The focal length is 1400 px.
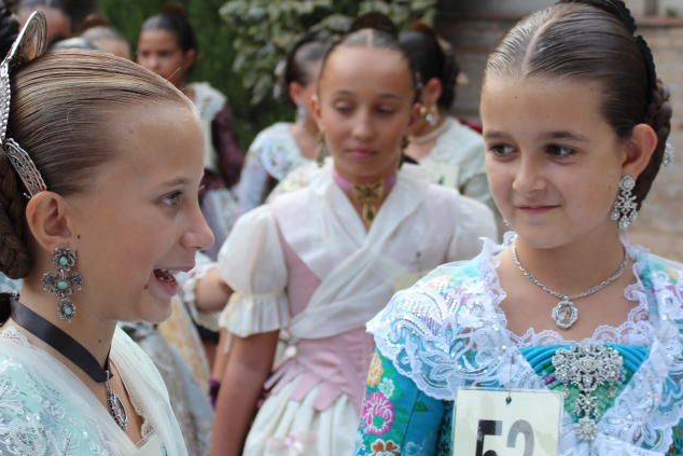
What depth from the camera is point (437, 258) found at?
3.93m

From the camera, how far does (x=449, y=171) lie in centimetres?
572

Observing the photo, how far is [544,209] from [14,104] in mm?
935

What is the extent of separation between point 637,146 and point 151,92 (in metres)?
0.94

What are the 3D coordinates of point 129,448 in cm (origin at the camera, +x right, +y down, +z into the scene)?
(-33, 34, 215)

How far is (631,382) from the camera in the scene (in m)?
2.44

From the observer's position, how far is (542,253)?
2.57 m

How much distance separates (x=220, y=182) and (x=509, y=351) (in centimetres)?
491

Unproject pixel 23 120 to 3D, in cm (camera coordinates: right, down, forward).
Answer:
(-48, -16, 213)

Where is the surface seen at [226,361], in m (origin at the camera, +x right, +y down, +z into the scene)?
(-0.37, 0.44, 4.55)

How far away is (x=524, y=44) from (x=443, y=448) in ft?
2.44

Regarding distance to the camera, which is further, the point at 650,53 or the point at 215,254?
the point at 215,254

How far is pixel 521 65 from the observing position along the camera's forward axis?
250 cm

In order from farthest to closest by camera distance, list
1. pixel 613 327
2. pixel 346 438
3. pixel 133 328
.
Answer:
pixel 133 328 > pixel 346 438 > pixel 613 327

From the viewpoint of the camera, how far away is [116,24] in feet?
36.1

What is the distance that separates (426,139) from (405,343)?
381cm

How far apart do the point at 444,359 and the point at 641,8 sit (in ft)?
22.2

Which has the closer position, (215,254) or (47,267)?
(47,267)

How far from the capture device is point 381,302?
3.86 meters

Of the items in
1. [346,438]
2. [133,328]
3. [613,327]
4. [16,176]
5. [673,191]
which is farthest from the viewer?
[673,191]

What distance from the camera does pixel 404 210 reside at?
12.9 feet

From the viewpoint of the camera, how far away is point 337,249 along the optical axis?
3865 millimetres

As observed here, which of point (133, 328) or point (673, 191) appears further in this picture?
point (673, 191)
